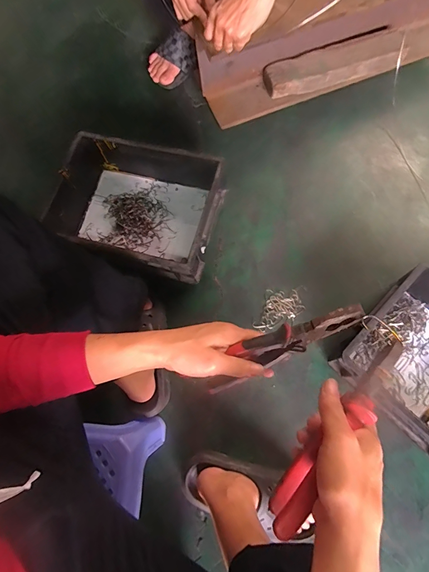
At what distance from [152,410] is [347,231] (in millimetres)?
554

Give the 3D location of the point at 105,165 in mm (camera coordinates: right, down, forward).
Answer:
(-258, -285, 787)

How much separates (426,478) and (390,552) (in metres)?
0.138

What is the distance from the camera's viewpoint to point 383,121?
31.67 inches

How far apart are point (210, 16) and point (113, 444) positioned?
0.718 meters

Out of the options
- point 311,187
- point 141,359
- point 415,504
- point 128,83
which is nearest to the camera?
point 141,359

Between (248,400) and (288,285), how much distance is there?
251mm

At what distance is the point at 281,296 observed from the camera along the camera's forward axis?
0.696m

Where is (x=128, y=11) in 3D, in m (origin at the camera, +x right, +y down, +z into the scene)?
(-0.250, -0.804, 0.973)

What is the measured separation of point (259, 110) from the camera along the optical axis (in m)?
0.896

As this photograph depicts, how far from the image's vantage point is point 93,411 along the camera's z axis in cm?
56.7

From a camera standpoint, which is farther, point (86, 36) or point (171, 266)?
point (86, 36)

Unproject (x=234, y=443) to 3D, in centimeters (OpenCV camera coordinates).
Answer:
(3.7, 29.2, 61.5)

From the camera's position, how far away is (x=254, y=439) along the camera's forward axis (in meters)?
0.612

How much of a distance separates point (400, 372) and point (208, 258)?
45.0cm

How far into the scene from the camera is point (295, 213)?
75.5 centimetres

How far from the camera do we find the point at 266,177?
780 mm

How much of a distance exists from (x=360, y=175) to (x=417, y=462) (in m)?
0.608

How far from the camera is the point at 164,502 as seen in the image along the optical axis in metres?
0.591

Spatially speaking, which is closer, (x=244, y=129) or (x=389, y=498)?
(x=389, y=498)

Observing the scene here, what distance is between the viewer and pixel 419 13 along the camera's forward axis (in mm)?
874

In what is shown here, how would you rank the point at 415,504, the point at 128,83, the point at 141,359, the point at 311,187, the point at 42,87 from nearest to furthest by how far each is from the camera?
the point at 141,359 → the point at 415,504 → the point at 311,187 → the point at 128,83 → the point at 42,87

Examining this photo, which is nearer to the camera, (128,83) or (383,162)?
(383,162)
